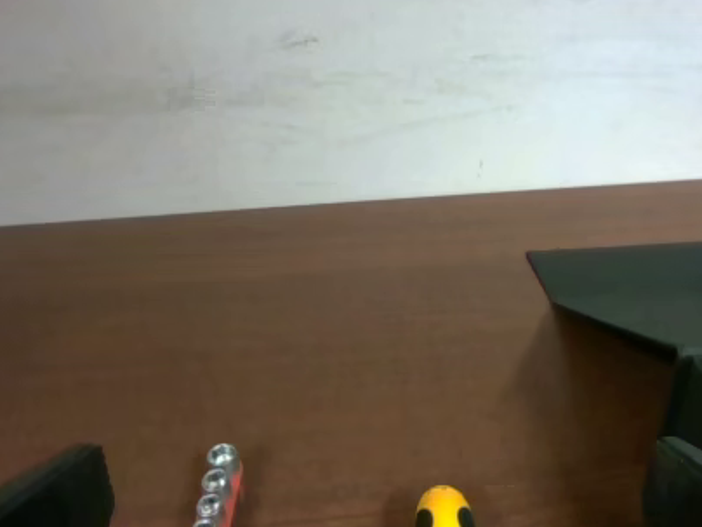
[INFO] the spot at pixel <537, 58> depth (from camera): 547 millimeters.
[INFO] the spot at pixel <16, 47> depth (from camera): 531 millimeters.
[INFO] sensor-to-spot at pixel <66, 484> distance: 84 millimeters.
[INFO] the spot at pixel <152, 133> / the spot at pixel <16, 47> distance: 134 millimeters.
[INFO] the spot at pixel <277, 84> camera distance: 553 millimeters.
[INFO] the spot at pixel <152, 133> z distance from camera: 570 millimeters.
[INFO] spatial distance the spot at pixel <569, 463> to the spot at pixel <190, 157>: 454 millimeters.
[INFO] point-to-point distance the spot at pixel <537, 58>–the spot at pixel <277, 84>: 256 millimeters.
